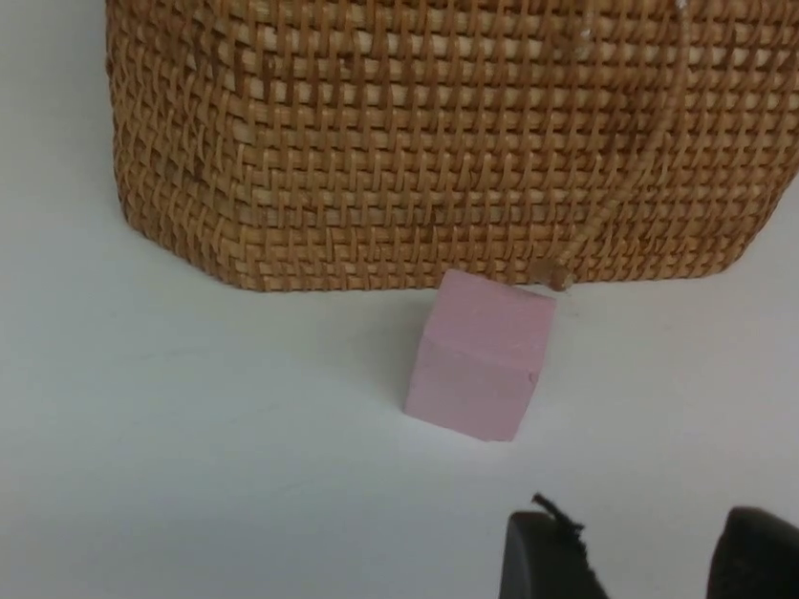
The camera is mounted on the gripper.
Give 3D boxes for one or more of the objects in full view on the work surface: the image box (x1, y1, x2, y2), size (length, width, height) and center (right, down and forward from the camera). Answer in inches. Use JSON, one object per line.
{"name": "pink block", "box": [404, 270, 555, 440], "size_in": [1.3, 1.2, 1.4], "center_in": [0.9, 0.8, 10.5]}

